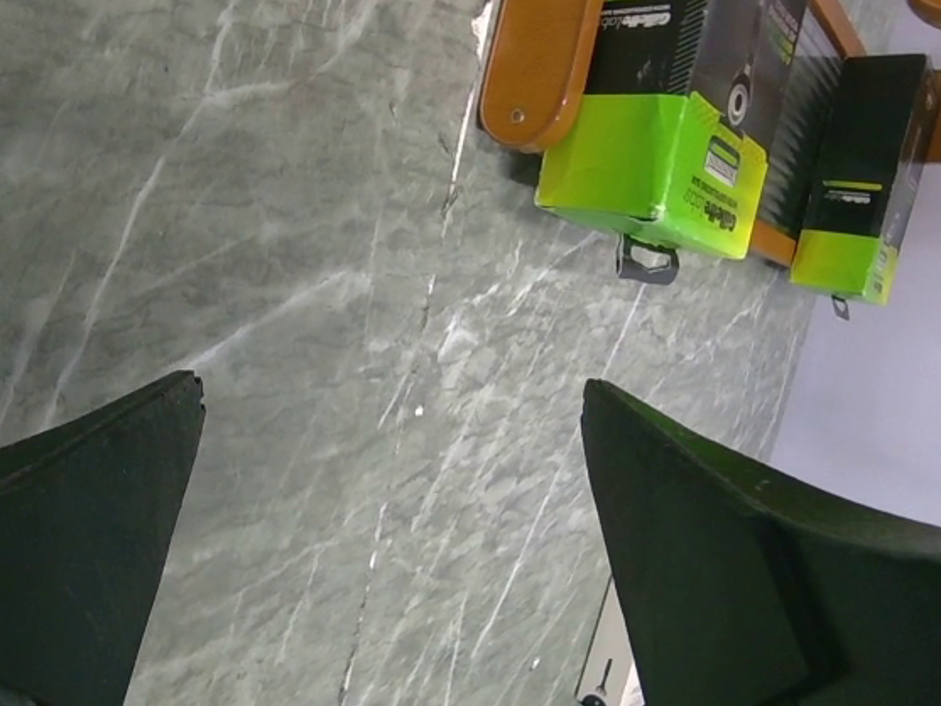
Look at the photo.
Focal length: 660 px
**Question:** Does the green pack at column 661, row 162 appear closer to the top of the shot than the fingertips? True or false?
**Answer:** true

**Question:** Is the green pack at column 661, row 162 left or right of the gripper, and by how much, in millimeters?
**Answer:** right: 90 mm

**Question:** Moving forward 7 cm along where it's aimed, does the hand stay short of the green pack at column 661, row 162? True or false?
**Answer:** true

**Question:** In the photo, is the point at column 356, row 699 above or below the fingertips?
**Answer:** below

